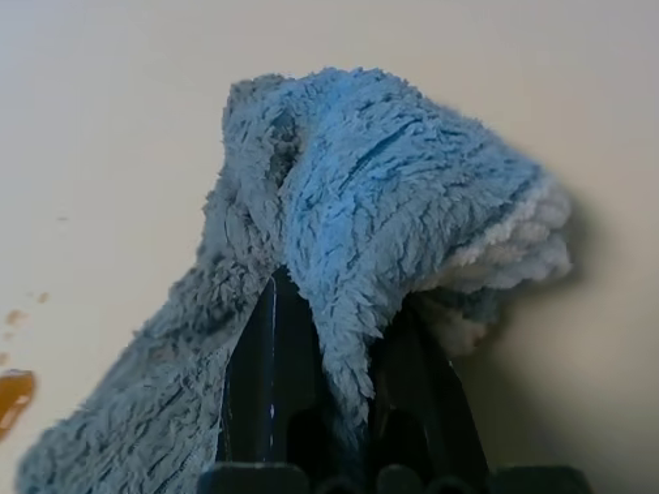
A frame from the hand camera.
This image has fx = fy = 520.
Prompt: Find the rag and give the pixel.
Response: 360,230

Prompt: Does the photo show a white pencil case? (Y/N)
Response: N

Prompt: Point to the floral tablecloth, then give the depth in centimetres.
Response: I can't find the floral tablecloth in this picture.

